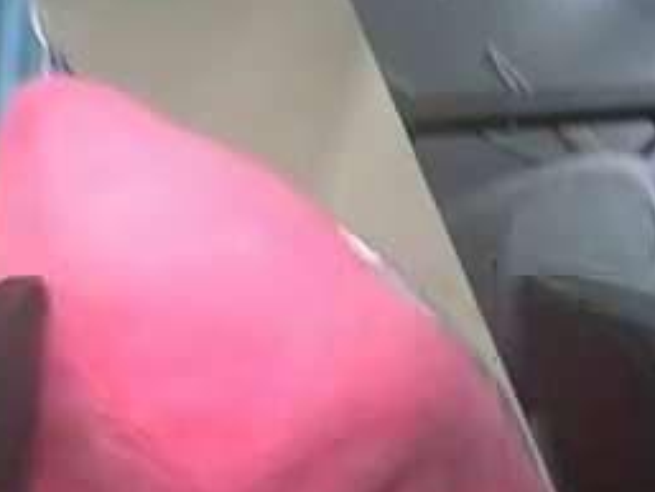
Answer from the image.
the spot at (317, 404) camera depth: 0.092 m.
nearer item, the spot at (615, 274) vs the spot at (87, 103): The spot at (87, 103).
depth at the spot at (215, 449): 0.090 m.
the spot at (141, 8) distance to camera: 0.228 m.
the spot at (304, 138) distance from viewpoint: 0.222 m.
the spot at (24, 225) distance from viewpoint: 0.107 m.
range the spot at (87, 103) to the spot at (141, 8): 0.117 m.
